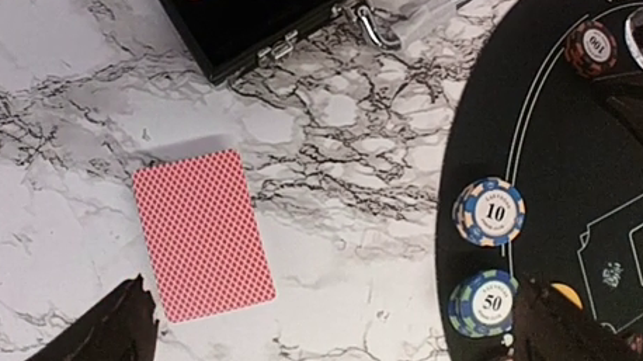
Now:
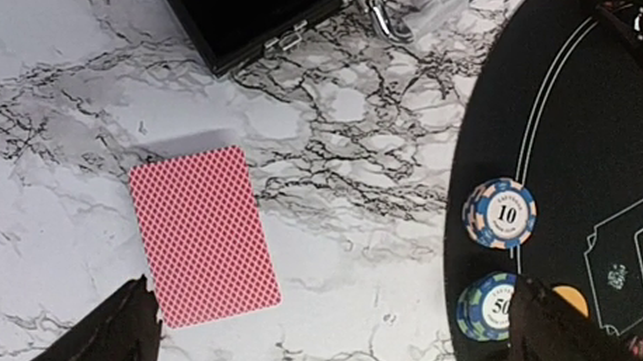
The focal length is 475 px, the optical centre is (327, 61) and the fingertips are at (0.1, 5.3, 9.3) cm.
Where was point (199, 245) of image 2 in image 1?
[198, 243]
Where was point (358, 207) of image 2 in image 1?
[351, 207]
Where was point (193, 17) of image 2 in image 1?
[190, 30]
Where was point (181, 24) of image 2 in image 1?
[181, 37]
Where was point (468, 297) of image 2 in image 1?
[459, 293]
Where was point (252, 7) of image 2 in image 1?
[245, 20]
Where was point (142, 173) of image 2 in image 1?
[145, 176]
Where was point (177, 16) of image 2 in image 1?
[177, 29]
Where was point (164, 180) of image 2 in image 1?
[166, 182]
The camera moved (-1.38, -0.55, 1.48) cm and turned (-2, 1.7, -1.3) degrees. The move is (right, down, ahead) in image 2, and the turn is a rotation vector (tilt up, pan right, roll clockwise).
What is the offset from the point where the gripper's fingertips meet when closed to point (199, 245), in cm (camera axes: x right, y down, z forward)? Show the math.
Same point in image 1: (198, 243)
Lens distortion: significant, but it mostly cancels in the depth
Corrected for the turn = (198, 243) rotated by (2, -1.7, 1.3) degrees = (181, 223)
Parallax in y = 223 − 245 = -22 px
Pixels from centre = 223 − 61 = 162 px
Depth = (focal length × move down − pixels from centre × move ahead) ÷ parallax = (475 × (-0.55) − 162 × 1.48) ÷ (-22) = (-261.25 − 239.76) ÷ (-22) = -501.01 ÷ (-22) = 22.8 cm
Right of the camera ≈ -6.6 cm
Down from the camera ≈ 9.5 cm
From the fingertips = (right, down, depth) − fingertips = (-6.6, 9.5, 22.8) − (0.1, 5.3, 9.3) = (-6.7, 4.2, 13.5) cm
Would the fingertips close on that exact spot? no
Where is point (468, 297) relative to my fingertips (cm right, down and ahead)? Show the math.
Same point in image 1: (459, 293)
Lens distortion: too large to triangulate
Depth ≈ 24.3 cm
Right of the camera ≈ 8.1 cm
Down from the camera ≈ 13.6 cm
From the fingertips = (right, down, depth) − fingertips = (8.1, 13.6, 24.3) − (0.1, 5.3, 9.3) = (8.0, 8.3, 15.0) cm
Would the fingertips close on that exact spot? no
